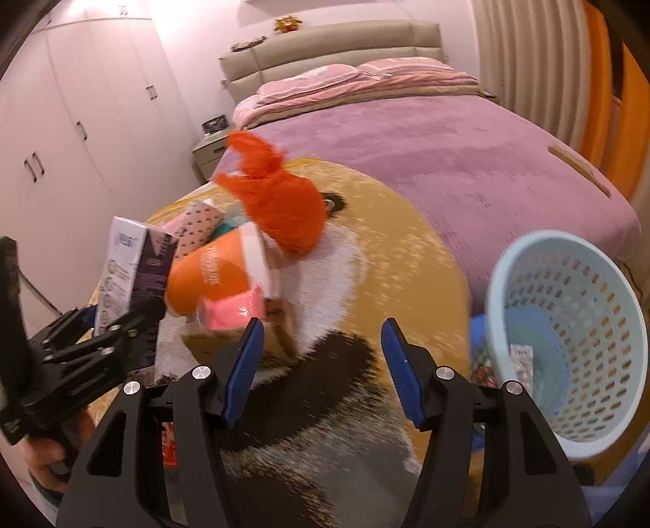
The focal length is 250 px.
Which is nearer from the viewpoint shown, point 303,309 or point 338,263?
point 303,309

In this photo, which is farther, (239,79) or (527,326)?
(239,79)

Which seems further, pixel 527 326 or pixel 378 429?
pixel 527 326

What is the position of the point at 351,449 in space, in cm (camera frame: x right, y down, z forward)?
(1.8, 12.5, 13.4)

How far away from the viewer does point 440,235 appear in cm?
48.9

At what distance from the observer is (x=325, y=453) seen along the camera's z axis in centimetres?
13.6

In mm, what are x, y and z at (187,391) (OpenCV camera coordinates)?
(-45, 42, 65)

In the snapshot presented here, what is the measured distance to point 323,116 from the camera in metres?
1.218

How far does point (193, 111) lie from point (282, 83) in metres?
1.178

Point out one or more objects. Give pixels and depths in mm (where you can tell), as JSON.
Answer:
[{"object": "pale blue perforated basket", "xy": [569, 341]}, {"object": "small wrapper", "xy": [520, 362], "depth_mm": 280}]

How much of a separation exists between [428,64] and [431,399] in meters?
2.022

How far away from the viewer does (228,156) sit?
1.107m

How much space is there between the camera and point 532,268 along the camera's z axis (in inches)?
9.79

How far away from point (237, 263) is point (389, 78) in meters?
1.655

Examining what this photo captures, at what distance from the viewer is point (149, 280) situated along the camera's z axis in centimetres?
14.0

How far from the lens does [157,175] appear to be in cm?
143.5

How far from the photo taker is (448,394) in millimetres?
65

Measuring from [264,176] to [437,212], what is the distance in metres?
0.468
